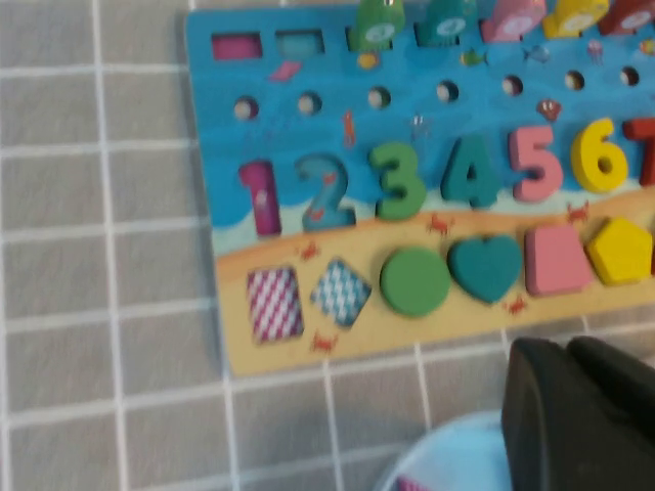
**Question:** Let me know the depth of the board @ (x=297, y=133).
[A] 150 mm
[B] 316 mm
[C] 670 mm
[D] 71 mm
**Answer:** B

**Question:** Find the distance between the teal heart @ (x=487, y=269) and the camera.
[A] 582 mm
[B] 313 mm
**Answer:** B

**Question:** Report the depth value at pixel (x=269, y=41).
[A] 1169 mm
[B] 171 mm
[C] 615 mm
[D] 324 mm
**Answer:** D

**Question:** Pixel (x=193, y=88) is how far from pixel (x=269, y=41)?
[A] 10 mm
[B] 22 mm
[C] 48 mm
**Answer:** C

**Question:** How far does the camera sit from the green circle @ (x=413, y=281)?
[A] 540 mm
[B] 956 mm
[C] 305 mm
[D] 172 mm
**Answer:** C

